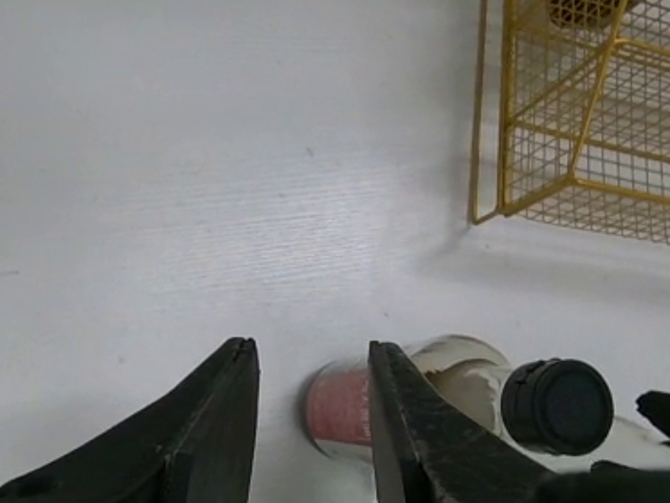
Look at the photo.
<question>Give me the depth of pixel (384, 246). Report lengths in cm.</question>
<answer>The camera is 48.6 centimetres from pixel (384, 246).</answer>
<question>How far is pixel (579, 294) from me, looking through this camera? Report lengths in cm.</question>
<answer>Around 52.3 centimetres.</answer>
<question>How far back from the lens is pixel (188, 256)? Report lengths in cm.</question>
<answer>About 44.5 centimetres.</answer>
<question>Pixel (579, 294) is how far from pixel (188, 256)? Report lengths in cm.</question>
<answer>I get 28.7 centimetres.</answer>
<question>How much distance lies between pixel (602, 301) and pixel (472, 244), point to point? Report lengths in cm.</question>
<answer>About 11.3 centimetres.</answer>
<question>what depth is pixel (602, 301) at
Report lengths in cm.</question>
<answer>Approximately 52.7 centimetres.</answer>
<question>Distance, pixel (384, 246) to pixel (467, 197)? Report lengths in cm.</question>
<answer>I get 7.7 centimetres.</answer>
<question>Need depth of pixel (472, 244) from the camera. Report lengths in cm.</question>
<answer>It's 50.7 centimetres away.</answer>
